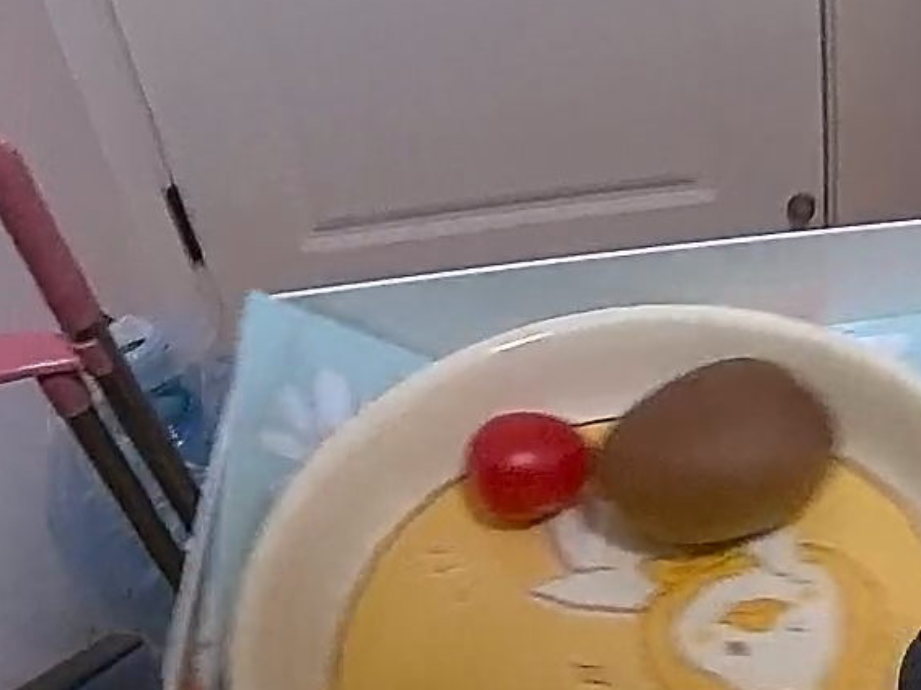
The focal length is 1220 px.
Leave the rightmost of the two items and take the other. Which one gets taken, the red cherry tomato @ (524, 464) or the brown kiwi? The red cherry tomato.
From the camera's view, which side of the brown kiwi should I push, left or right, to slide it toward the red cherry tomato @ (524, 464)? Right.
